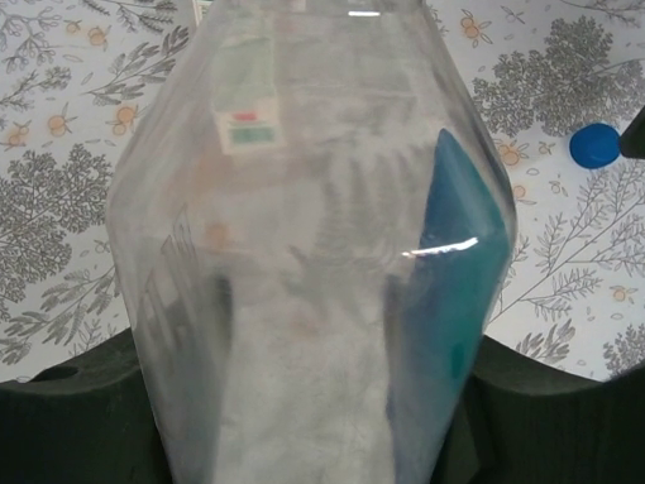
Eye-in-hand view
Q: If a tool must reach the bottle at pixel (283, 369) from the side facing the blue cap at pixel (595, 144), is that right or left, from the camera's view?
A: right
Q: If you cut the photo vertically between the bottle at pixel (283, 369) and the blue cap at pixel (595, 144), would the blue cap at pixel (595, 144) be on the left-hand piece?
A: no
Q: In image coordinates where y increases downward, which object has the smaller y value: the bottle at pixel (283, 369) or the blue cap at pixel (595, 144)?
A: the blue cap
